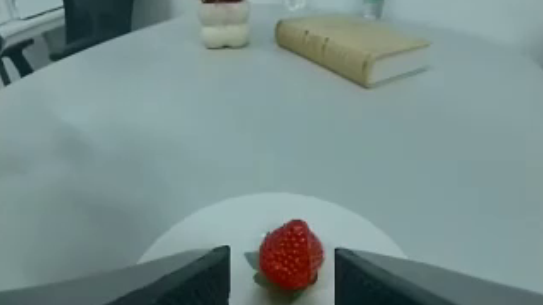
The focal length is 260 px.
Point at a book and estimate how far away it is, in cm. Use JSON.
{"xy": [350, 51], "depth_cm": 32.3}
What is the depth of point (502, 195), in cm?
16.6
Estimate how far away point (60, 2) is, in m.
1.153
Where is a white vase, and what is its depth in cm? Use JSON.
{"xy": [222, 11], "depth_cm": 40.9}
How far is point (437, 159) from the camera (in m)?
0.203
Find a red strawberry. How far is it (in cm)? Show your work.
Position in the image: (292, 254)
Opposite edges: (274, 228), (307, 286)
Size in pixels = √((307 - 274)² + (286 - 228)²) = 67 px
Actual size ≈ 3.2 cm
Depth = focal length × actual size / size in pixels = 260 × 3.2 / 67 = 12.4 cm
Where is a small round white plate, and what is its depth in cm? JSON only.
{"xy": [183, 232], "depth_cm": 14.0}
